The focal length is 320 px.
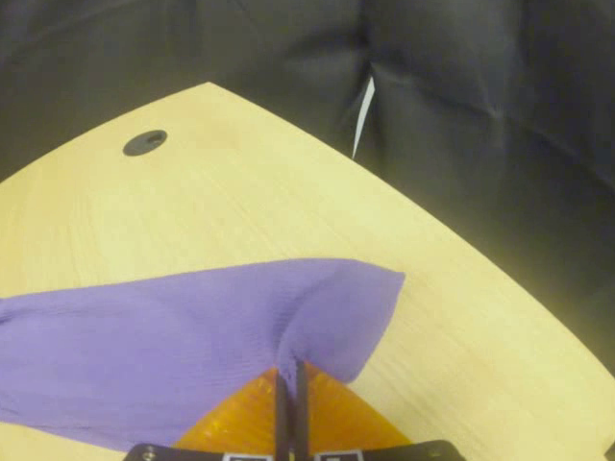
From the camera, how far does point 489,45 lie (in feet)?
0.871

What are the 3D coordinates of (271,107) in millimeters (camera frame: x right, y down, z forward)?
(-59, -242, 492)

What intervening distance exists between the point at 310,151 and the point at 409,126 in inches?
9.94

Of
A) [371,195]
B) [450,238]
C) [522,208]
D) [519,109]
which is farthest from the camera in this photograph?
[522,208]

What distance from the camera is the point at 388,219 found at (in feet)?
0.649

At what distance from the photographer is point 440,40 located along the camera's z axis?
0.307 m

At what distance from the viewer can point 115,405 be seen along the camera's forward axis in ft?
0.378

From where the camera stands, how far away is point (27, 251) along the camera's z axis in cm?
20.1

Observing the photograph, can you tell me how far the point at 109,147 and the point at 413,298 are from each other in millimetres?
379

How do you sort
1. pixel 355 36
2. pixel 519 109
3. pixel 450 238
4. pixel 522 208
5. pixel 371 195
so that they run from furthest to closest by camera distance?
pixel 355 36 > pixel 522 208 > pixel 519 109 > pixel 371 195 > pixel 450 238

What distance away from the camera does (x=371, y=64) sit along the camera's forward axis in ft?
1.401

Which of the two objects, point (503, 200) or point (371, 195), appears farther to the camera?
point (503, 200)

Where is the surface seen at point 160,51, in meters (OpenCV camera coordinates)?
(-0.216, -0.314, 0.356)

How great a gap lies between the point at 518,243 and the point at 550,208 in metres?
0.082

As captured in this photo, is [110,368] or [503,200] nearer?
[110,368]

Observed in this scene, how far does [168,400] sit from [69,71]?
0.475m

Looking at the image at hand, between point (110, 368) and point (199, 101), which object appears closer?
point (110, 368)

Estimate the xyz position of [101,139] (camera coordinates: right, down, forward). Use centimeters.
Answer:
(-27.9, -14.5, 33.7)

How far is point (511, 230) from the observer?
0.383 m

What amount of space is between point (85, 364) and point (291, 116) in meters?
0.510

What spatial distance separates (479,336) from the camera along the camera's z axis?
0.141 metres

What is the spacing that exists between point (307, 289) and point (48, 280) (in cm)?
20.4

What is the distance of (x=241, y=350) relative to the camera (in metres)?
0.144
